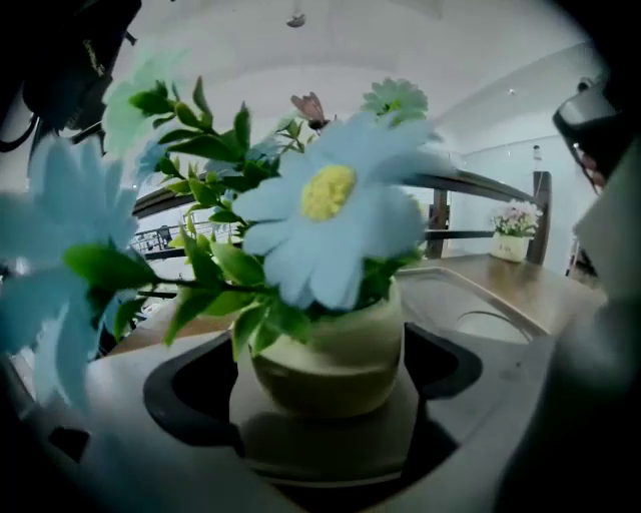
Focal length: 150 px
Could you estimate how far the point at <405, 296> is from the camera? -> The depth is 18.6 cm.
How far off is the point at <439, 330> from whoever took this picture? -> That's 12.3 cm.
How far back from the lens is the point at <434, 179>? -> Looks like 38.8 cm.
